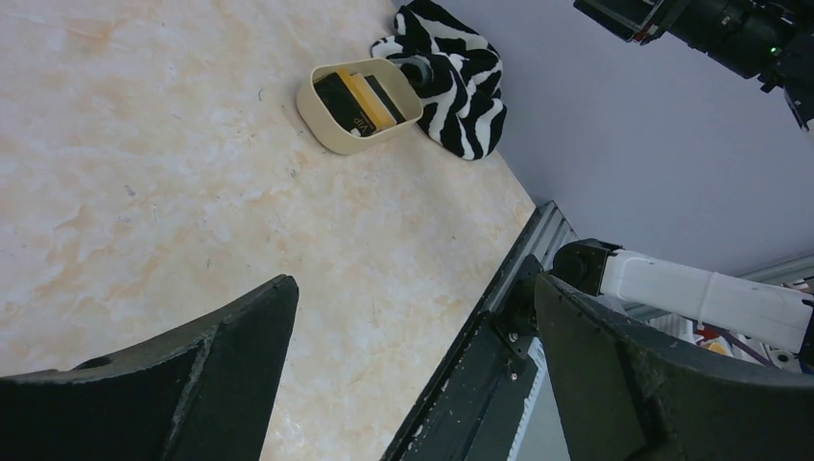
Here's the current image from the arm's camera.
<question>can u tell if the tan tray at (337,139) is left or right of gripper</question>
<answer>left</answer>
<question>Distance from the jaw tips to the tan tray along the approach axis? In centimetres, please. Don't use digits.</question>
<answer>thirty centimetres</answer>
